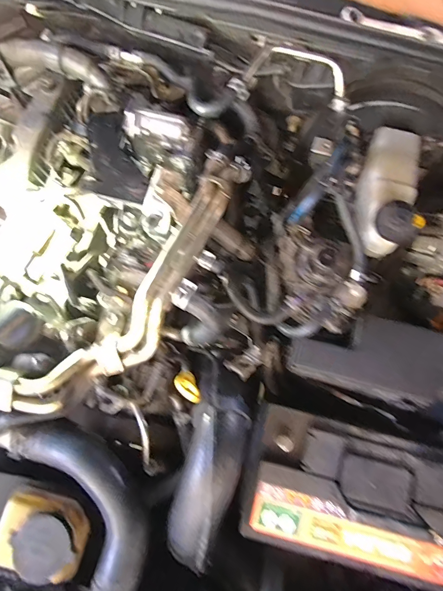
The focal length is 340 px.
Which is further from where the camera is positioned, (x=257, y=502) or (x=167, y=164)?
(x=167, y=164)

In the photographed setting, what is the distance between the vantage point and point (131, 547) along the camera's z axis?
0.396 meters

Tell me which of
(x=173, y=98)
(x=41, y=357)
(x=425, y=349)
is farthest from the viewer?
(x=173, y=98)

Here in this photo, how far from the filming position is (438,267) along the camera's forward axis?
54.3 cm

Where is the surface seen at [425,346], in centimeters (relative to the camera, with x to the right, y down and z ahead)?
(29.2, 7.3, 48.4)

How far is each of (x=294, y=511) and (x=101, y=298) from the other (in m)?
0.383

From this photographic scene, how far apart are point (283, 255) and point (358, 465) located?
0.975ft

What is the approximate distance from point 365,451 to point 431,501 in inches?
3.83

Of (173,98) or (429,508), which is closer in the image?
(429,508)

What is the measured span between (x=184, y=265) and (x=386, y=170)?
326 mm

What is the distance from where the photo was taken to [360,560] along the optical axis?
42.7cm

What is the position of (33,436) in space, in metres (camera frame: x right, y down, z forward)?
(-0.240, 0.180, 0.431)

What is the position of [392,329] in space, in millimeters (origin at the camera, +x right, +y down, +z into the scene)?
(249, 49, 492)

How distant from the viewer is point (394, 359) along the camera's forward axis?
486 mm

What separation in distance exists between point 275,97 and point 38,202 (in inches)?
18.06

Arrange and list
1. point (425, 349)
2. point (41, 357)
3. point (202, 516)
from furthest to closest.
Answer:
point (425, 349), point (41, 357), point (202, 516)

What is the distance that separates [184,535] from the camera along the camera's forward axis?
1.329 ft

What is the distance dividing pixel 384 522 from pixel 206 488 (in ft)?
0.668

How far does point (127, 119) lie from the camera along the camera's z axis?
0.490m

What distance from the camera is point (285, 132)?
2.293ft

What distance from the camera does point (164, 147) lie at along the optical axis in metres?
0.521

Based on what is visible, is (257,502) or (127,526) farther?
(257,502)

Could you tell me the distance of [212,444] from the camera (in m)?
0.387
